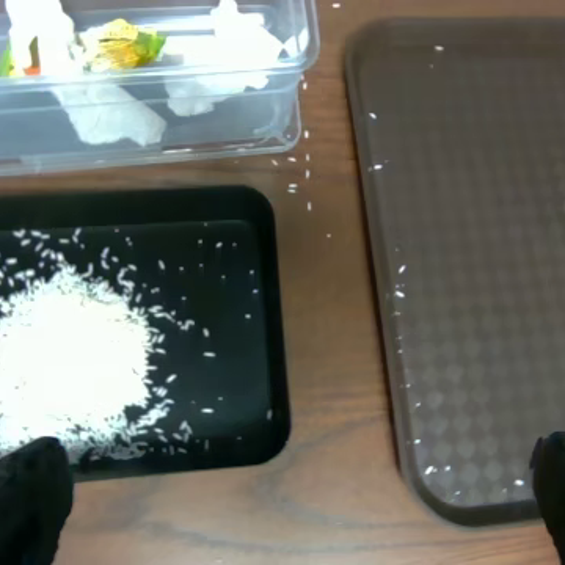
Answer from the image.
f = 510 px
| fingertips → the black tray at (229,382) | 26.7 centimetres |
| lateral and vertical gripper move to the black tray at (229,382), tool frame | left 4.8 centimetres / down 14.6 centimetres |
